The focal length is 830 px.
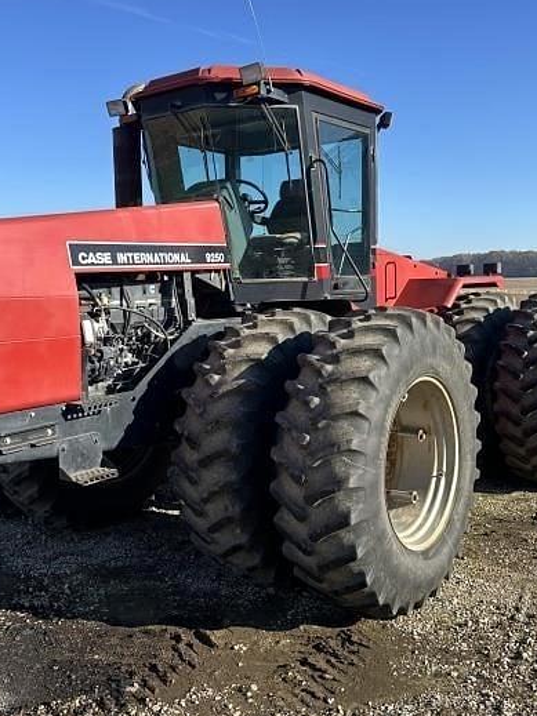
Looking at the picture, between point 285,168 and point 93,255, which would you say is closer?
point 93,255

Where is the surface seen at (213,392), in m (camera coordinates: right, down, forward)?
(-0.27, 0.17, 4.09)

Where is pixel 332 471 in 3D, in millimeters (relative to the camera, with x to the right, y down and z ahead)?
(287, 513, 3754)

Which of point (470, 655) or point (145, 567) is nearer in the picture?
point (470, 655)

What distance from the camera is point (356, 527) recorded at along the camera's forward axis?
12.3 feet

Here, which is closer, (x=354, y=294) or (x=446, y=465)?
(x=446, y=465)

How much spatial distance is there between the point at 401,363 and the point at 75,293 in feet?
5.53

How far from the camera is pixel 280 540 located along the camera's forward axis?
13.8ft

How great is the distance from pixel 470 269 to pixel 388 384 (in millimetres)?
4654

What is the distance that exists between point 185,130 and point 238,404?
221cm

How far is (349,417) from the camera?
3.85 m

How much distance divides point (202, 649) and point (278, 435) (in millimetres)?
1085

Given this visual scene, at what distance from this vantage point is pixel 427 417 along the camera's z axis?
16.0 ft

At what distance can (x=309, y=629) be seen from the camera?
4141mm

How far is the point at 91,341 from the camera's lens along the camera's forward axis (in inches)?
171

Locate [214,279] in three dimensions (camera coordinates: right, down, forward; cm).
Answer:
(-33, -49, 510)

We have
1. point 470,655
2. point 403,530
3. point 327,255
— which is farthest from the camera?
point 327,255

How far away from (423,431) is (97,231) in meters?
2.19

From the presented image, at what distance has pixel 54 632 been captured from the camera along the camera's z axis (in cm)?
418

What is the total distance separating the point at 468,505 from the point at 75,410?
7.61ft

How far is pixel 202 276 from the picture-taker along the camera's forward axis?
5035mm

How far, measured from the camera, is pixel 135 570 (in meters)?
5.05

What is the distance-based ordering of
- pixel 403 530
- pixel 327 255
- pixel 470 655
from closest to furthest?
pixel 470 655
pixel 403 530
pixel 327 255
